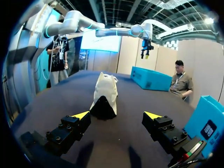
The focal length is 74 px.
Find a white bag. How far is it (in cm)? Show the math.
Position in the image: (104, 95)
Edge pixels: (93, 93), (116, 99)
Apparent size = √((116 − 93)² + (99 − 93)²) = 24 px
True size ≈ 6.8 cm
Distance from the camera = focal length × true size ÷ apparent size = 74 × 6.8 ÷ 24 = 21.0 cm
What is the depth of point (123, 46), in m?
1.877
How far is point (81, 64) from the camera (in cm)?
205.8
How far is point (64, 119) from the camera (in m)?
0.066
